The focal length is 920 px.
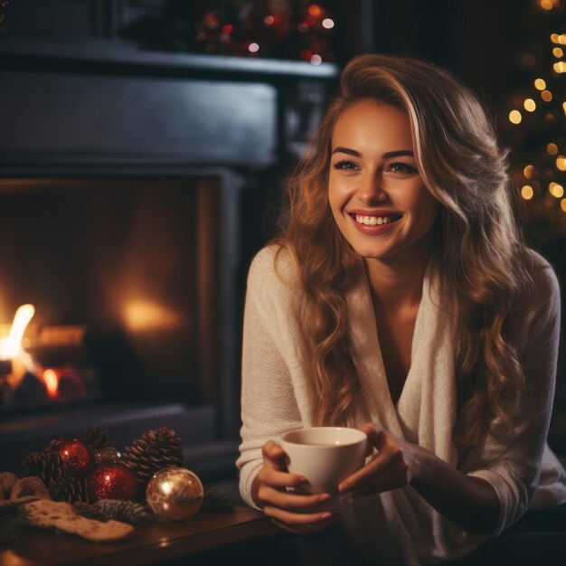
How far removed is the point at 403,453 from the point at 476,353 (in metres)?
0.37

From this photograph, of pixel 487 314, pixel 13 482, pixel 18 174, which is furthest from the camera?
pixel 18 174

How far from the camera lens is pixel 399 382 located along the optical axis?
5.33 ft

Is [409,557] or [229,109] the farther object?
[229,109]

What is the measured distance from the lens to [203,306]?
275 centimetres

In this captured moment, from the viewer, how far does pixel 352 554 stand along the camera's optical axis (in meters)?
1.30

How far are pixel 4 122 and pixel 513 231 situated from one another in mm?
1308

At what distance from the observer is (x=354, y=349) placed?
1539 mm

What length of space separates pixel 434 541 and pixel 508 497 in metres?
0.15

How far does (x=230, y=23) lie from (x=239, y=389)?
3.56 feet

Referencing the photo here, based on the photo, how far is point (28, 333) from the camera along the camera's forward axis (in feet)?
8.46

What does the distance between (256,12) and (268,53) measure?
134 millimetres

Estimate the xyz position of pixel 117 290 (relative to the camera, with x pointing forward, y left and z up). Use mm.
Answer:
(2732, 492, -23)

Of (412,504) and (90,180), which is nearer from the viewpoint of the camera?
(412,504)

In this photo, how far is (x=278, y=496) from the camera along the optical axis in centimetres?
115

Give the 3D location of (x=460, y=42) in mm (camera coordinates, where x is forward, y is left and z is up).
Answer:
(3227, -623, 844)

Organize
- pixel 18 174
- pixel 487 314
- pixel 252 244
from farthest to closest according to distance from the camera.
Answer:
pixel 252 244 → pixel 18 174 → pixel 487 314

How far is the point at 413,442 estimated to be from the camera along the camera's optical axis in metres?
1.57

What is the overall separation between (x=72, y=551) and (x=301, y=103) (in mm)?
1966

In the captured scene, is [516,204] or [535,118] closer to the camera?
[516,204]

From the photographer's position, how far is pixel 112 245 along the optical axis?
2711mm

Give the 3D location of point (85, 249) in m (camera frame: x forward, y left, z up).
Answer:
(2.67, 0.57, 0.10)

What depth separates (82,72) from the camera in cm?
242
